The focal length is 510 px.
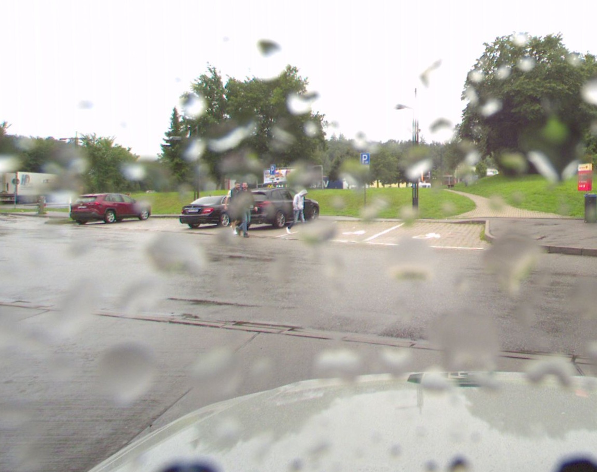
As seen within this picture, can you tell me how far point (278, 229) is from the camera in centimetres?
2072

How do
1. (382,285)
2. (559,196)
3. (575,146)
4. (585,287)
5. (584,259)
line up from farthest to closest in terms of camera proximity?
(575,146), (559,196), (584,259), (382,285), (585,287)

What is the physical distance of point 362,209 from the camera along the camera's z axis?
2831 centimetres

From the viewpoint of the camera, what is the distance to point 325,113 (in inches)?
2193

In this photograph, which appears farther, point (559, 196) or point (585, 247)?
point (559, 196)

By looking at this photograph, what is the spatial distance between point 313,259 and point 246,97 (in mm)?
43355

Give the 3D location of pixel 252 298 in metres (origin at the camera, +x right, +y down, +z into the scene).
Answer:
(-0.56, 0.84, 7.68)

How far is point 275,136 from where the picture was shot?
2061 inches

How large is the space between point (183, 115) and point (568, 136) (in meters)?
39.5

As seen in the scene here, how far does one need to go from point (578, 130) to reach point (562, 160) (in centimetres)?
329

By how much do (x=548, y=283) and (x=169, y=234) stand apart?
54.5 feet

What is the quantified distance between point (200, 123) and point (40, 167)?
48282 millimetres

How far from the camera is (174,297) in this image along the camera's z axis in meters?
8.22

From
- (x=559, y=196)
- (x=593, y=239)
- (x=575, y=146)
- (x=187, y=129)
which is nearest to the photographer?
(x=593, y=239)

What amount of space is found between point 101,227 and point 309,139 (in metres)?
27.8

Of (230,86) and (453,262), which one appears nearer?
(453,262)

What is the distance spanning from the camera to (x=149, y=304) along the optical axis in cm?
775

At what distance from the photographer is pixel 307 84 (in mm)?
56490

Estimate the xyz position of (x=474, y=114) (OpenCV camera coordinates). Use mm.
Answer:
(15770, -10793, 43191)

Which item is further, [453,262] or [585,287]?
[453,262]

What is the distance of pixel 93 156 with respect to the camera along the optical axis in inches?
3141

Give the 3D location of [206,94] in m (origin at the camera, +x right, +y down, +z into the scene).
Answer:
(-9.17, -14.82, 56.77)

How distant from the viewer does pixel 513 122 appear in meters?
39.8
